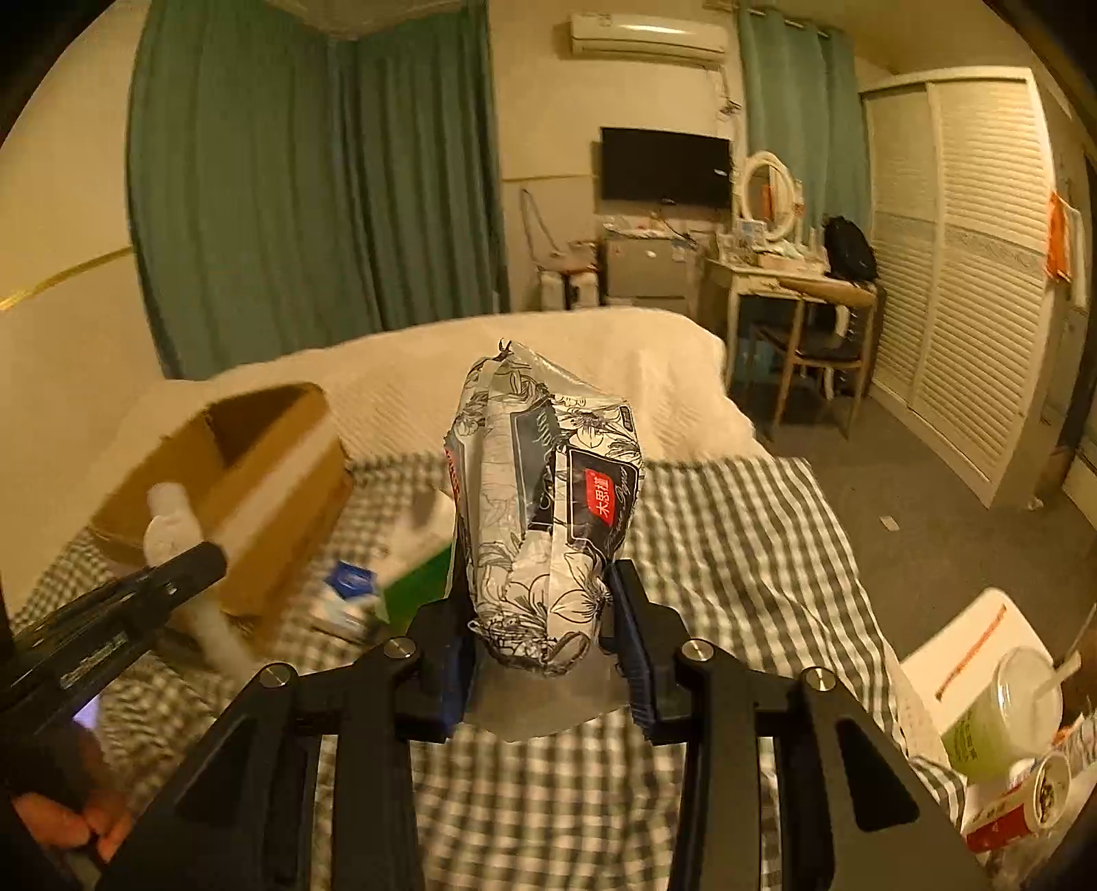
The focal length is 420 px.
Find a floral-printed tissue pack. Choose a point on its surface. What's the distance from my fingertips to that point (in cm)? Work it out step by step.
Where the fingertips would meet: pixel (551, 575), depth ≈ 12.9 cm
Floral-printed tissue pack: pixel (546, 462), depth ≈ 10.3 cm
Forward = object depth − fingertip depth = 10.3 − 12.9 = -2.6 cm
Right of the fingertips ≈ -0.1 cm
Down from the fingertips ≈ -3.6 cm
Distance = √(forward² + right² + down²) = √((-2.6)² + (-0.1)² + (-3.6)²) = 4.4 cm
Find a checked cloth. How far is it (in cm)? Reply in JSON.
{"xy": [740, 545], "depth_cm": 35.6}
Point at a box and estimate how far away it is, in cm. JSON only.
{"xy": [260, 462], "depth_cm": 30.8}
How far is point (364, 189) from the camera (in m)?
1.926
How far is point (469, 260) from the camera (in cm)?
219.4
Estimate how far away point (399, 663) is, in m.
0.072
